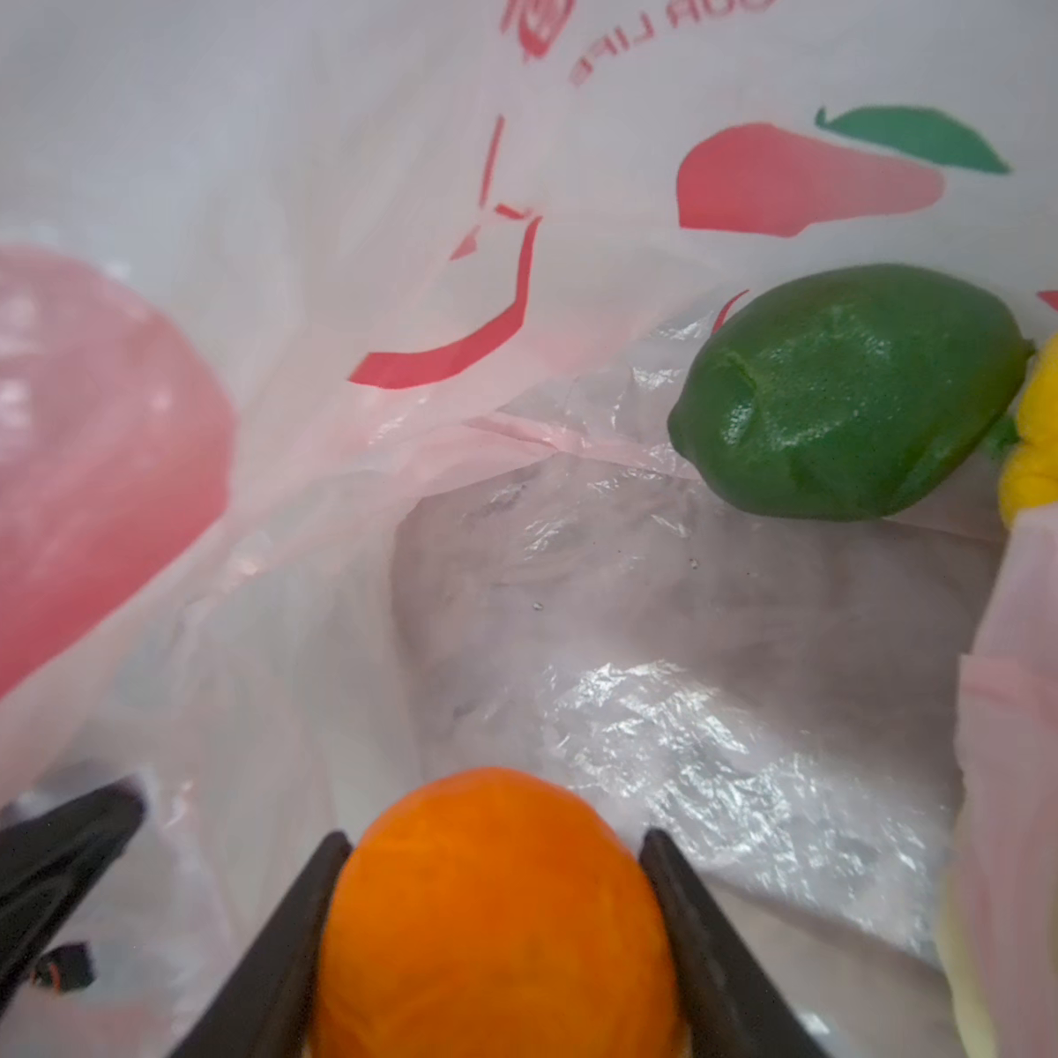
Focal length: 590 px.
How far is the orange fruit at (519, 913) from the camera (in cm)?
7.3
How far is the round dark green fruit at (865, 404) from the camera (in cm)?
14.8
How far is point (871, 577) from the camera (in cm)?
18.9
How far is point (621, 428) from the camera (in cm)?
23.5
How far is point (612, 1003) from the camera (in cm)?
6.7
